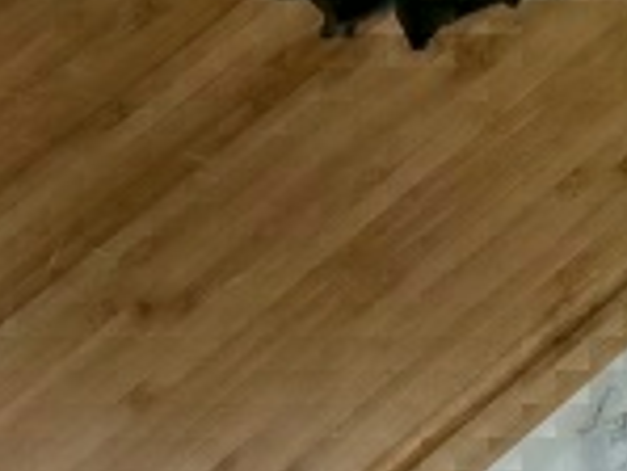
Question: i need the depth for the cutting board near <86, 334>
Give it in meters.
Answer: around 0.42 meters

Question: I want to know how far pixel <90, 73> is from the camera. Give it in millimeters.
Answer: around 443 millimeters

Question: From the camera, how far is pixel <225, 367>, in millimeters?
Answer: around 424 millimeters

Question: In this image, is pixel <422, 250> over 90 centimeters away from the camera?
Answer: no

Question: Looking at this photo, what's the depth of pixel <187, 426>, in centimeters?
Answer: around 42 centimeters

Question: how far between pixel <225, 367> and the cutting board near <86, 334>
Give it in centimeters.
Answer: around 5 centimeters

